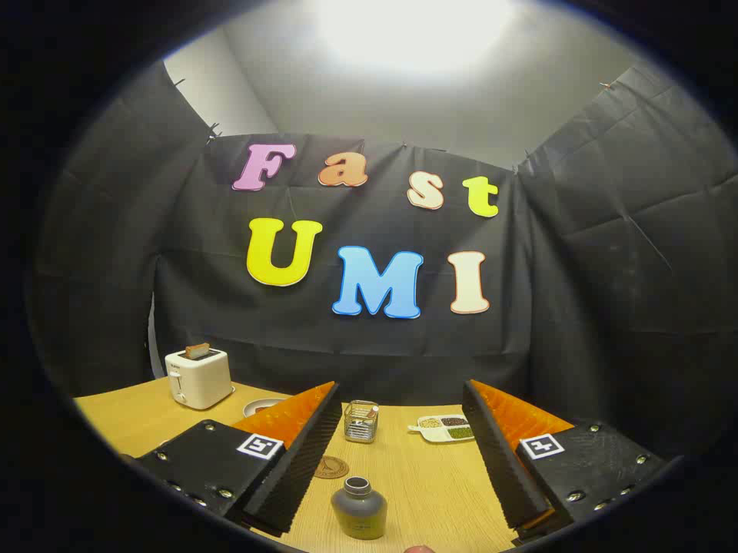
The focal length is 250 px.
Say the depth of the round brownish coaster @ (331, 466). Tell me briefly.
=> It's about 35.7 centimetres away.
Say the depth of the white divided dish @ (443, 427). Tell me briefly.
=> It's about 51.8 centimetres away.
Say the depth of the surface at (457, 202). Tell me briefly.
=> It's about 98.7 centimetres away.
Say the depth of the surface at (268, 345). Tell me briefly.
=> It's about 90.9 centimetres away.
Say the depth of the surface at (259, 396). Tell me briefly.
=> It's about 70.2 centimetres away.
